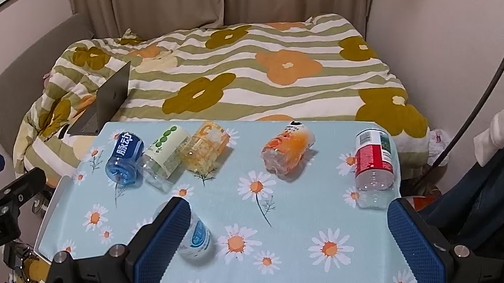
In a horizontally flipped copy of this photo, which side would the yellow cup at column 206, row 151 be on compared with the blue cup at column 124, row 157, right or left?
left
To drag the orange cup at column 288, row 149 away from the yellow cup at column 206, row 151, should I pull it leftward in the picture?
no
To shift the view from the white-green cup at column 165, row 154 toward the orange cup at column 288, row 149, should the camera pan left or right?
right
If a tool sweeps the red cup at column 374, row 164 leftward in the camera image, does the red cup at column 374, row 164 get closer to the blue cup at column 124, row 157?
yes
